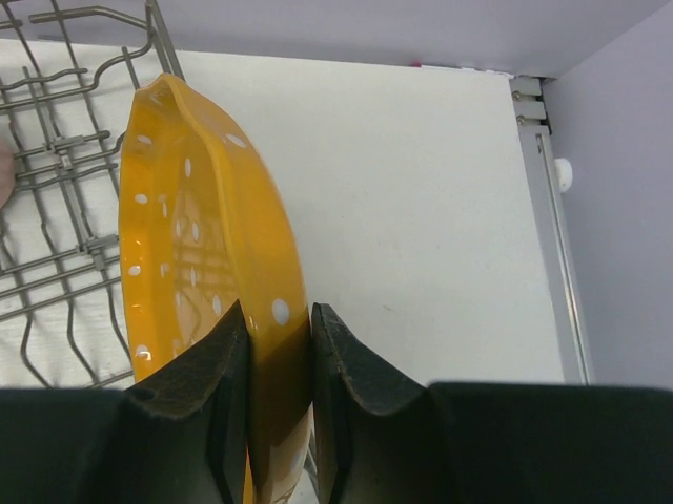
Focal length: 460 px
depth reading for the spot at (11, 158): 302 mm
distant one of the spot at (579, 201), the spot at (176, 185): the spot at (579, 201)
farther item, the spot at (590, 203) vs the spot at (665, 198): the spot at (590, 203)
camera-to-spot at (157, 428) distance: 43 mm
